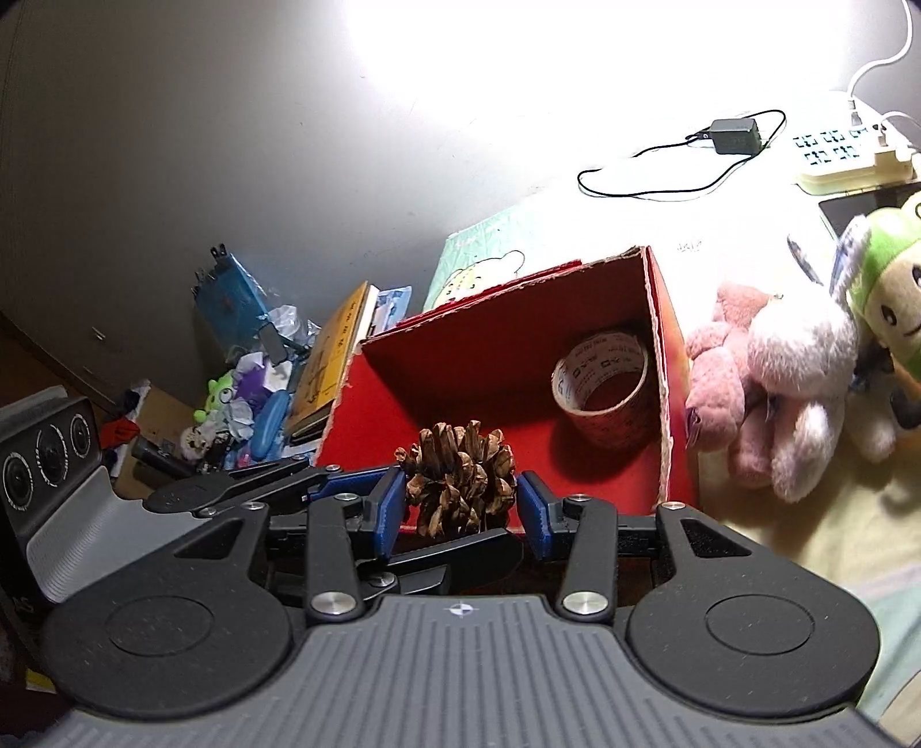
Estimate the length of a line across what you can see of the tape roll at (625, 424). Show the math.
Actual span ≈ 9.4 cm
Opposite edges: (594, 335), (615, 448)
Span in the image = sqrt((615 - 594)^2 + (448 - 335)^2) = 115 px
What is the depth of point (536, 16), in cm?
41.9
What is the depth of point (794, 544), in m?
0.20
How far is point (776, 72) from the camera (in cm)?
37.6
